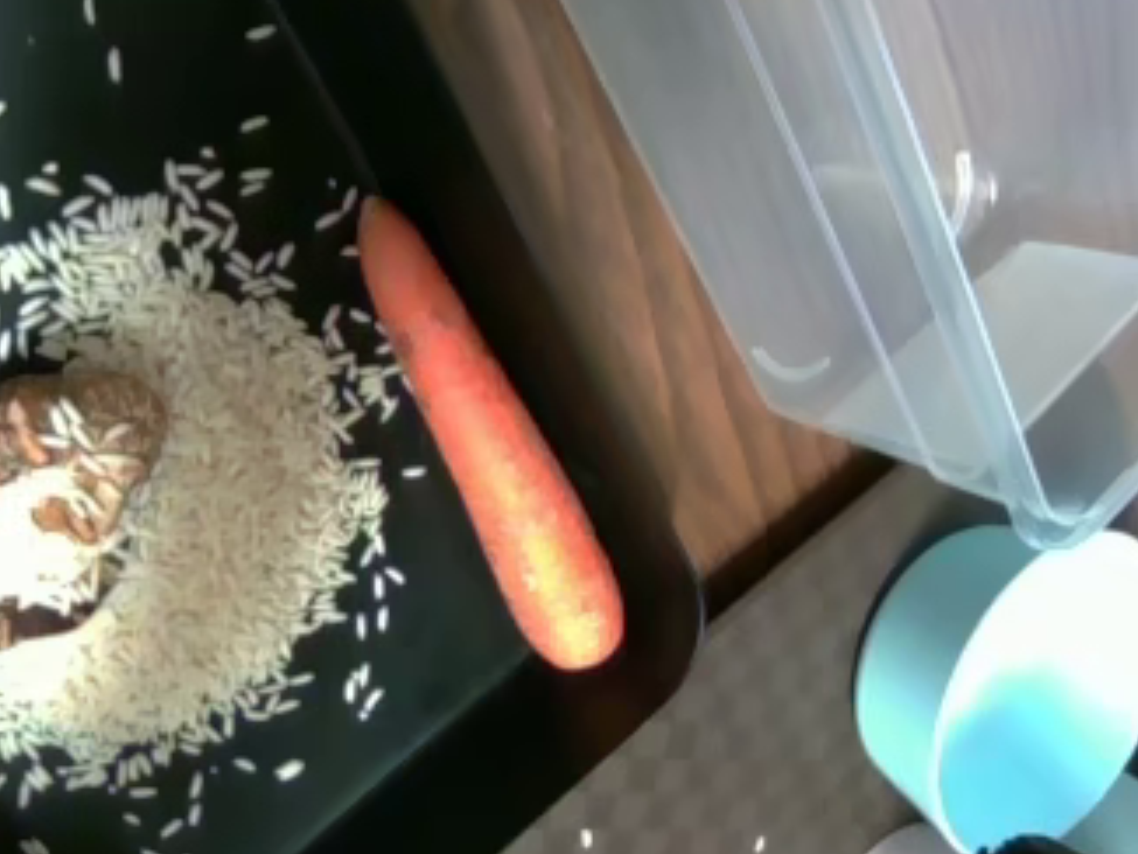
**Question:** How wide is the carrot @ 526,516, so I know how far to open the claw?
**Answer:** 0.022 metres

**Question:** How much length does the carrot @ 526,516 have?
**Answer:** 0.130 metres

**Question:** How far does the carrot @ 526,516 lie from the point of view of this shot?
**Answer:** 0.287 metres

